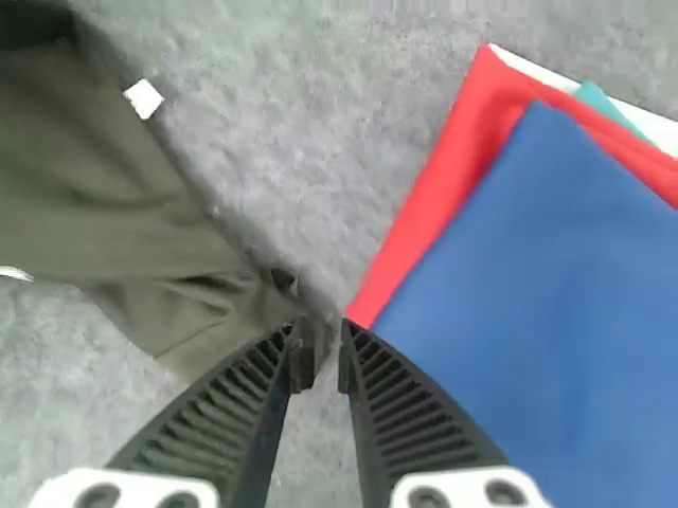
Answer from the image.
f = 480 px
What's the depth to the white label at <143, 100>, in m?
0.246 metres, roughly.

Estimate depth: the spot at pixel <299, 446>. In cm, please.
Looks like 27.7 centimetres.

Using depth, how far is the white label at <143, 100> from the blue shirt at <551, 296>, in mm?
approx 215 millimetres

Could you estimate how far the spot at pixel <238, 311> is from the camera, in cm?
Roughly 25.8 centimetres from the viewpoint.

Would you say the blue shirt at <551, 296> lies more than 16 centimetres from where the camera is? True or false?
True

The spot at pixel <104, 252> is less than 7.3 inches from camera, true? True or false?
False

